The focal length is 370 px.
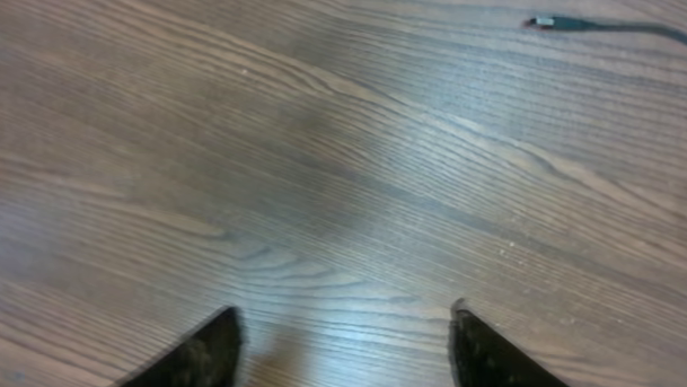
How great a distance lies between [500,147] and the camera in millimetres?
304

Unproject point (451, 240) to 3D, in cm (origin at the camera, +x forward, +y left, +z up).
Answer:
(32.4, -9.6, -4.2)

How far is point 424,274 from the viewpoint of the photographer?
13.09 inches

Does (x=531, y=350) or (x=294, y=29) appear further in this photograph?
(x=531, y=350)

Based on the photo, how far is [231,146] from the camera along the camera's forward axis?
1.042 feet

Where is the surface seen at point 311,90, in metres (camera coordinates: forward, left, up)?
(0.303, 0.026, 0.085)

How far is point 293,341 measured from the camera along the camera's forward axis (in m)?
0.356

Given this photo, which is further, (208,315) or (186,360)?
(208,315)

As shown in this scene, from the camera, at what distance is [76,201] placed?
33.7 centimetres

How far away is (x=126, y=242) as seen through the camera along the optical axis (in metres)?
0.343

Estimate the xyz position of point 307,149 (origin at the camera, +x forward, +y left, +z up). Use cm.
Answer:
(31.4, 3.1, 3.7)

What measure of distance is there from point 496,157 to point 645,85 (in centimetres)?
12.7

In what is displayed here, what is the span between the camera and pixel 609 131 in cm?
29.5

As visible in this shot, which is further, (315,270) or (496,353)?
(315,270)

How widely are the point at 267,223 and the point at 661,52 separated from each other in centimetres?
34.9

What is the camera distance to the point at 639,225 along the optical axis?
1.018 ft

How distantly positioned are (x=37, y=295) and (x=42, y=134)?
0.160 metres

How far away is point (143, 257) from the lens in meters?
0.346

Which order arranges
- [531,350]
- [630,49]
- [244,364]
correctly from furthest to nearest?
1. [244,364]
2. [531,350]
3. [630,49]

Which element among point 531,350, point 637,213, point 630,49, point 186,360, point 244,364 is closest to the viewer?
point 186,360

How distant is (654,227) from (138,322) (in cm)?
48.6

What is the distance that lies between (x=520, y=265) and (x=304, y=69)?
255 mm

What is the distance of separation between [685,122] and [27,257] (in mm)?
596
